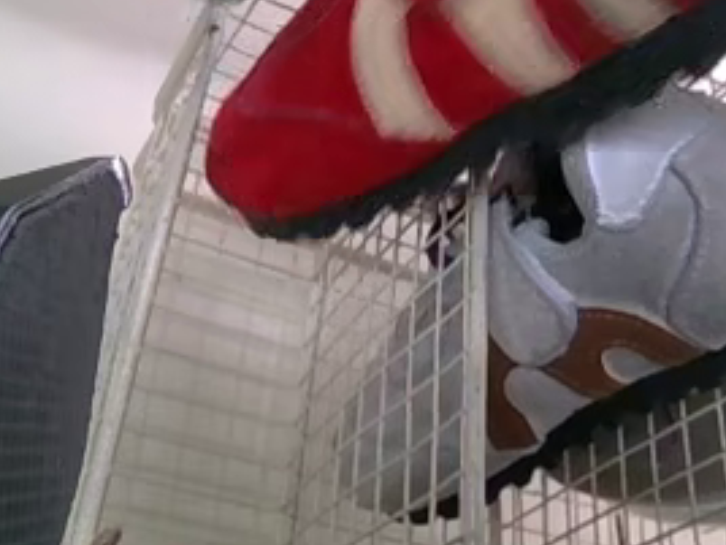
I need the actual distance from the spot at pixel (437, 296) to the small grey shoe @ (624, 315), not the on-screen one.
5.0 cm

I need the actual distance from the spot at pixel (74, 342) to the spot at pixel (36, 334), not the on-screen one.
1.0 cm

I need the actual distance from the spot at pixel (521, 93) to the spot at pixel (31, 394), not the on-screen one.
11.7 cm

